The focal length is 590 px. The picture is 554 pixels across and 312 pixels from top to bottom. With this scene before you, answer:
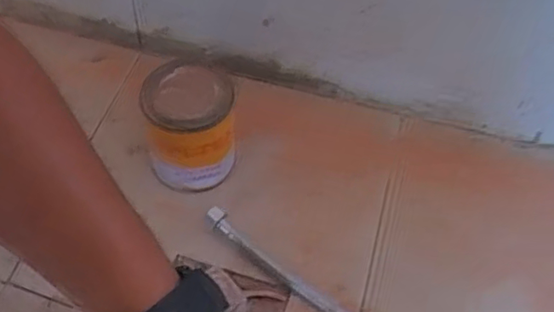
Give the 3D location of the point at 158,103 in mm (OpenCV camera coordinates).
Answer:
(-104, -46, 504)

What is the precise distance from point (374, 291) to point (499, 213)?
13.7cm

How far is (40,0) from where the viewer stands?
65.8cm

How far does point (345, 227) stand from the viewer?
0.552 meters

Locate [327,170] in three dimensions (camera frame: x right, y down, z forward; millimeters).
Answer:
(47, 13, 591)

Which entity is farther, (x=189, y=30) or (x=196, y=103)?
(x=189, y=30)

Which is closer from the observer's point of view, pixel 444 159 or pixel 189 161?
pixel 189 161

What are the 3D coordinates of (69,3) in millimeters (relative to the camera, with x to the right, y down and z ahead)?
(-242, -178, 652)

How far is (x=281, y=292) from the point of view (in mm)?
512

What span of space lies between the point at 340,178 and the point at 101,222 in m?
0.312

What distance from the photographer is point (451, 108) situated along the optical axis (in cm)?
60.9

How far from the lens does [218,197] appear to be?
567mm

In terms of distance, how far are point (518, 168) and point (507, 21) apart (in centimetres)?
15.2

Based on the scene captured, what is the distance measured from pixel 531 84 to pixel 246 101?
10.69 inches

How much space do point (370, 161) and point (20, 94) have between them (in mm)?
362

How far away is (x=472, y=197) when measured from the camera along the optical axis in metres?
0.568

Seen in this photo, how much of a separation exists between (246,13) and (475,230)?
29.3cm

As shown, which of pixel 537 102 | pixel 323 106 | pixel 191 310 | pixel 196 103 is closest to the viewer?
pixel 191 310

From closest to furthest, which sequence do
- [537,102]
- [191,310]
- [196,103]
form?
[191,310] → [196,103] → [537,102]

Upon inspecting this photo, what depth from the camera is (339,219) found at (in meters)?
0.557

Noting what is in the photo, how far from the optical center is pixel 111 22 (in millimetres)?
663

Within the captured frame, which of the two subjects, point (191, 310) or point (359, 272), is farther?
point (359, 272)

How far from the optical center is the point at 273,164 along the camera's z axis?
59.4cm
